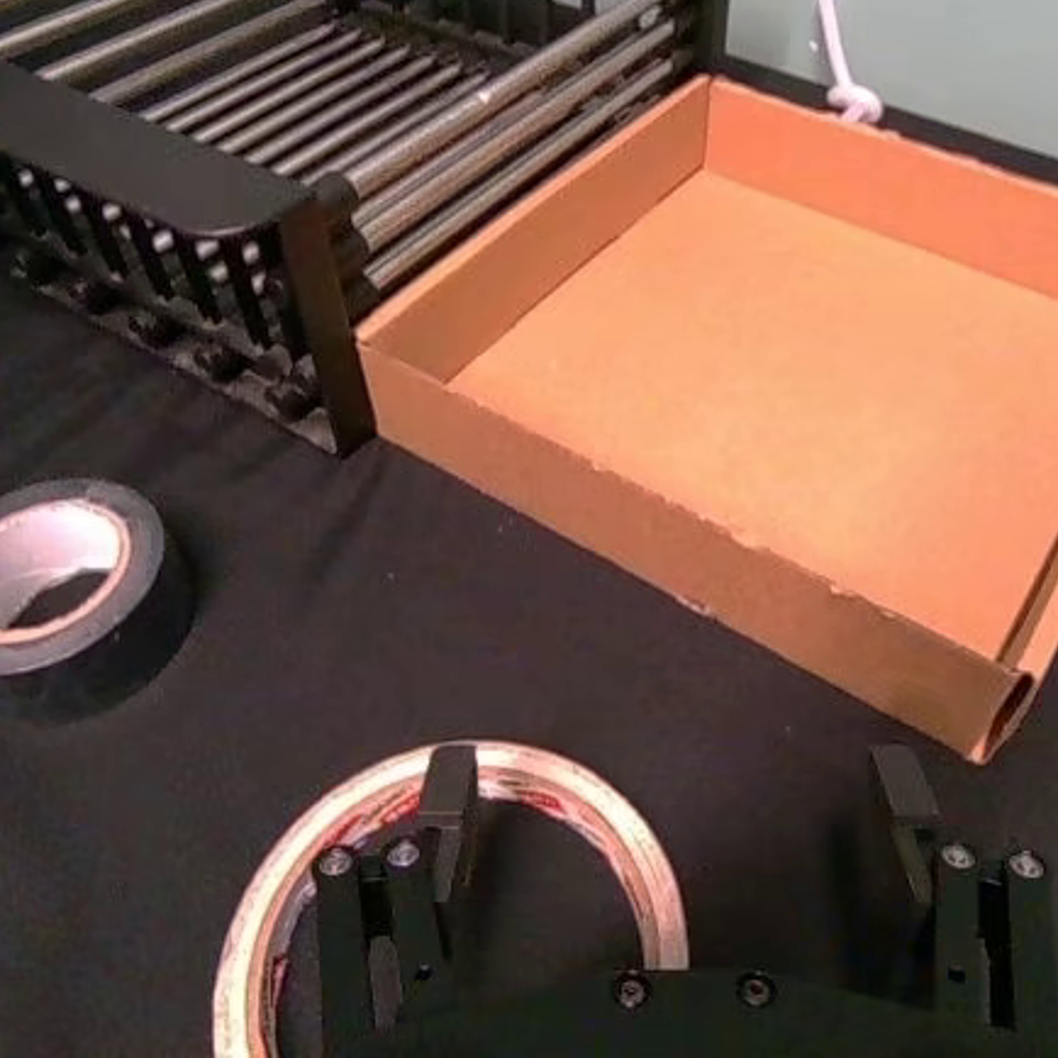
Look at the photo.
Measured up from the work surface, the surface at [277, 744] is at 0 millimeters.
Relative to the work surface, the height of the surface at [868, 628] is 29 millimeters.
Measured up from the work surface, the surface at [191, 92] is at 16 millimeters.
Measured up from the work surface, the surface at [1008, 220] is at 23 millimeters.
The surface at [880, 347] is 0 millimeters above the work surface.
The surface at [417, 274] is 37 millimeters above the work surface.
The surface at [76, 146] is 87 millimeters above the work surface.
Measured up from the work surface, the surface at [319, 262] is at 68 millimeters.
